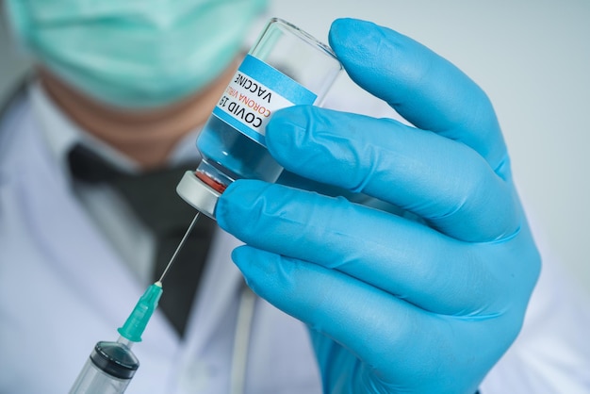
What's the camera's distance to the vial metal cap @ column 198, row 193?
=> Around 0.249 m.
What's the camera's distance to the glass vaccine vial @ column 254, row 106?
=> Around 0.241 m.
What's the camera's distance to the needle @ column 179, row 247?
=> Around 0.266 m.
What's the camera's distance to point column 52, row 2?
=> Around 0.374 m.
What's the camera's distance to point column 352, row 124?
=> Around 0.249 m.
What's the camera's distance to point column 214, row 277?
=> Around 0.392 m.
